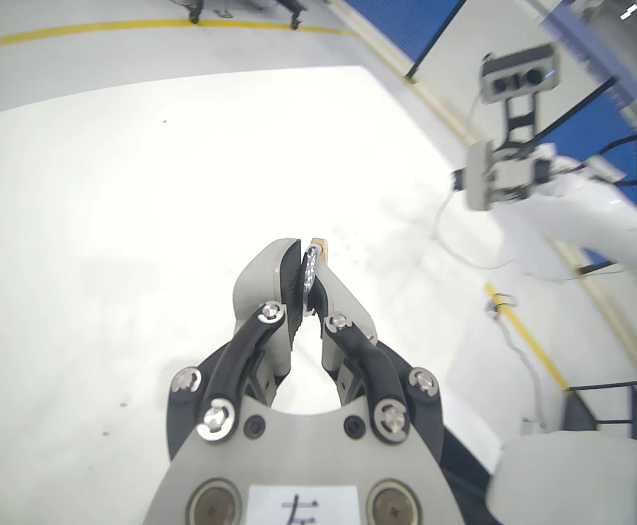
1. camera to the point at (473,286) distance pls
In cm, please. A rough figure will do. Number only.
46
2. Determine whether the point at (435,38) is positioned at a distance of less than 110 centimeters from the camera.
No.
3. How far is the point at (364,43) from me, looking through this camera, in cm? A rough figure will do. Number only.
247
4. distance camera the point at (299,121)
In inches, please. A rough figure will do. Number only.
16
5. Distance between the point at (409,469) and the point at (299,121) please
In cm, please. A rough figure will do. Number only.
47
